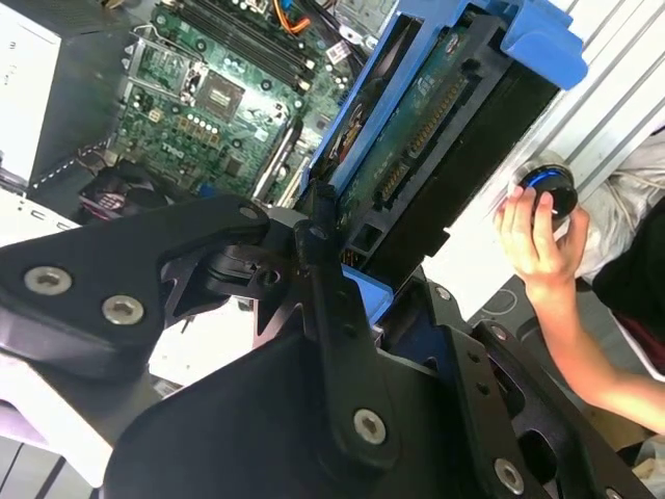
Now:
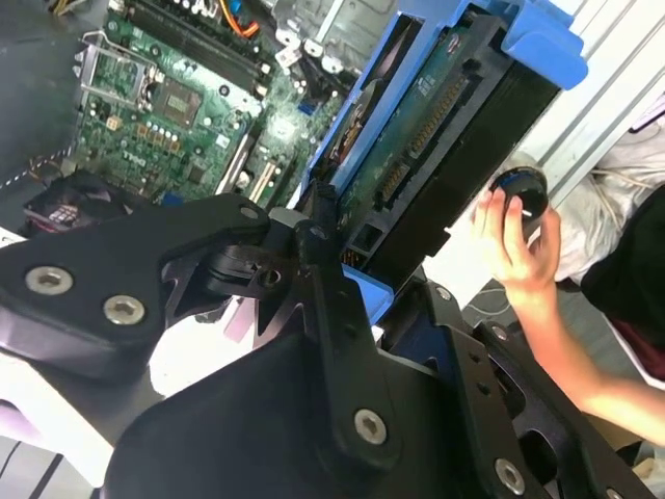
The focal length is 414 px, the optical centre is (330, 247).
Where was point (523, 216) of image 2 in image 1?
[551, 213]
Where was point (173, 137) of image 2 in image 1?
[213, 130]
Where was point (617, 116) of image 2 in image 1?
[642, 119]
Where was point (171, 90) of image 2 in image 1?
[214, 84]
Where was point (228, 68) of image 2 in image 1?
[271, 63]
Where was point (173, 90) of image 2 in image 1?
[215, 84]
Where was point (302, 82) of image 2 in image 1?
[344, 78]
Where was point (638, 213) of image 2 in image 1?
[652, 213]
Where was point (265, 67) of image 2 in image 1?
[309, 62]
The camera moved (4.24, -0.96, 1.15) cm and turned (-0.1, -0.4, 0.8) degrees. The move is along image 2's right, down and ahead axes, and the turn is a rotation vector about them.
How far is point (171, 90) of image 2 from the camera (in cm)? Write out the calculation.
Same point in image 1: (214, 84)
Lens distortion: small
Without the rotation = (214, 84) rotated by (0.1, 0.4, -0.8) degrees = (215, 85)
Parallax in x = 215 - 171 = 44 px
Pixels from centre = 215 - 330 = -115 px
Depth = (focal length * move right - pixels from centre * move ahead) / parallax = (414 * 4.24 - (-115) * 1.15) / 44 = (1755.36 - (-132.25)) / 44 = 1887.61 / 44 = 42.9 cm
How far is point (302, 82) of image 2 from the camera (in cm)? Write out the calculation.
Same point in image 1: (344, 78)
Lens distortion: small
Without the rotation = (344, 78) rotated by (0.1, 0.4, -0.8) degrees = (345, 77)
Parallax in x = 345 - 302 = 43 px
Pixels from centre = 345 - 330 = 15 px
Depth = (focal length * move right - pixels from centre * move ahead) / parallax = (414 * 4.24 - 15 * 1.15) / 43 = (1755.36 - 17.25) / 43 = 1738.11 / 43 = 40.4 cm
